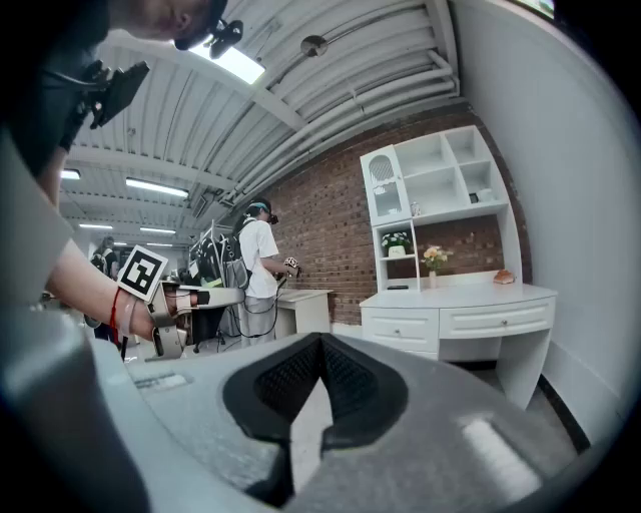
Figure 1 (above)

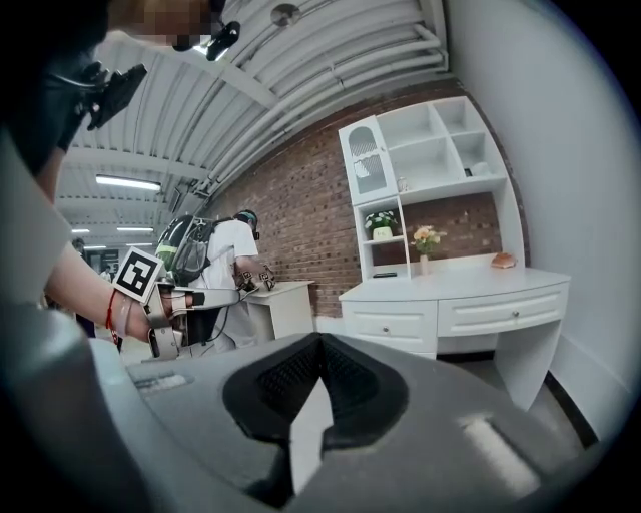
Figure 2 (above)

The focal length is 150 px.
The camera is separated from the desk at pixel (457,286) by 1.6 feet.
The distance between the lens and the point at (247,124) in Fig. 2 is 5.3 feet.
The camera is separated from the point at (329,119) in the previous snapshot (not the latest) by 4.3 feet.
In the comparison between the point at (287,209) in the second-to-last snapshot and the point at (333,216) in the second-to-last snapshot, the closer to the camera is the point at (333,216) in the second-to-last snapshot.
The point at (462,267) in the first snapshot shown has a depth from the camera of 3.1 feet.
